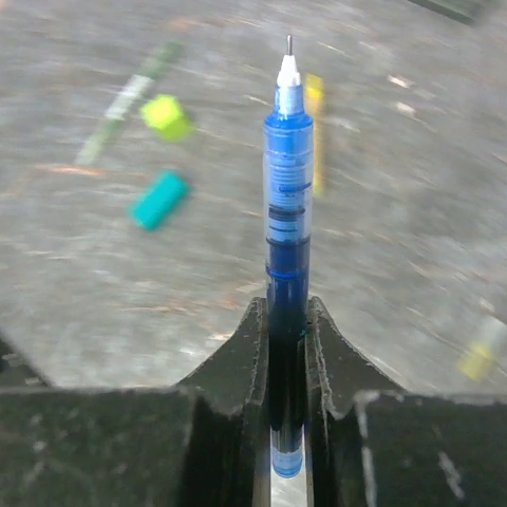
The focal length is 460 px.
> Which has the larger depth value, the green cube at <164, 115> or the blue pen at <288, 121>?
The green cube
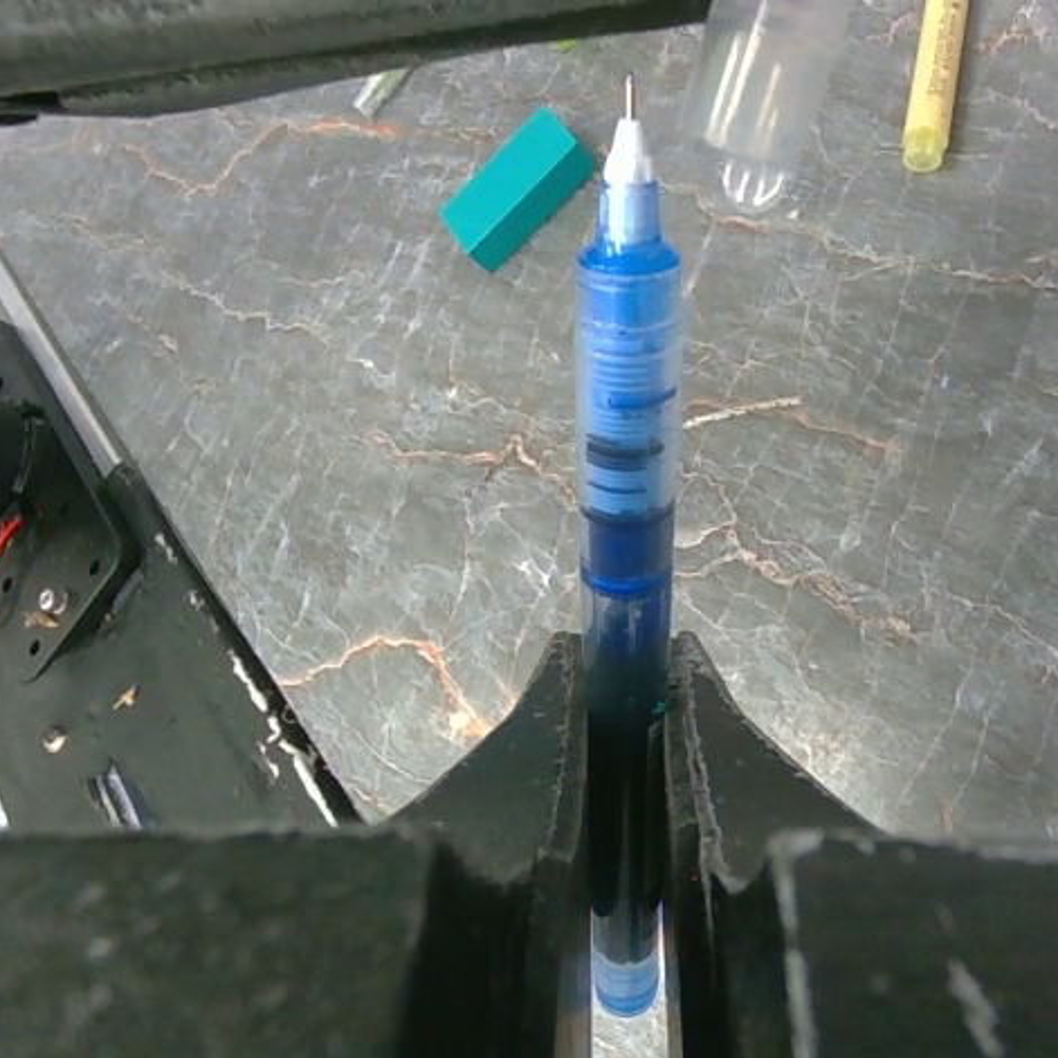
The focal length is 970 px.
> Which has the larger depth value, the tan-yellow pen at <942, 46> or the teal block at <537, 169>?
The teal block
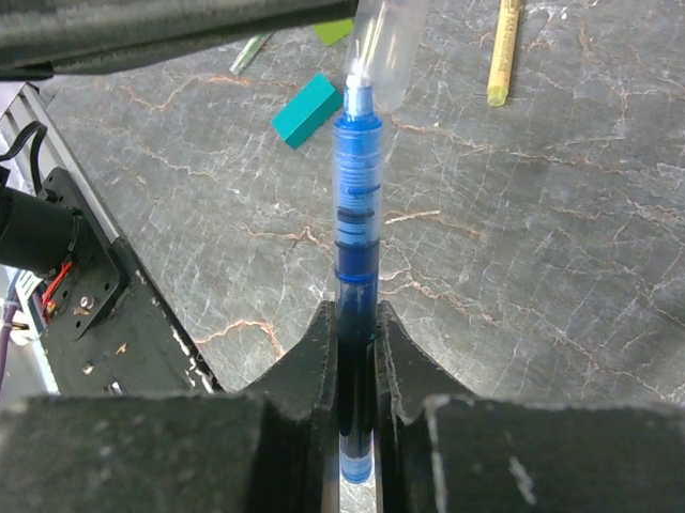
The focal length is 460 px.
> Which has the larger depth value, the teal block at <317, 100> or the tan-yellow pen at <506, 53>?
The teal block
